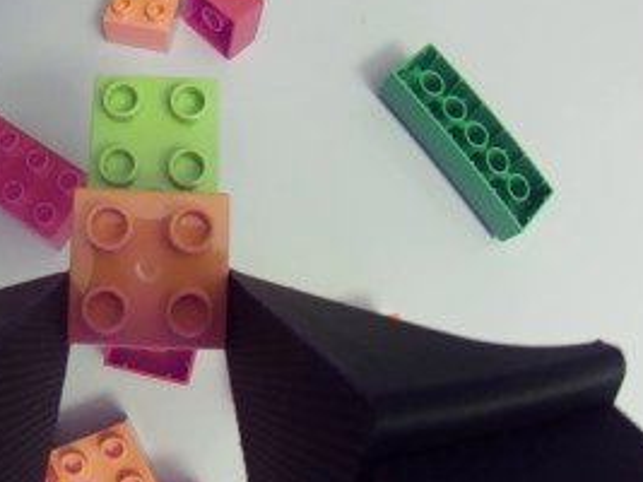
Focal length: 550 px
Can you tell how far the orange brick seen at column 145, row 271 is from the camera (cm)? 10.5cm.
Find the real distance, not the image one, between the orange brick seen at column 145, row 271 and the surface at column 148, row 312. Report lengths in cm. 0.8cm.
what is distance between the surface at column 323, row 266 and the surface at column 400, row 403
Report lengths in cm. 18.8cm.
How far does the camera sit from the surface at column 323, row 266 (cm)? 23.5cm.
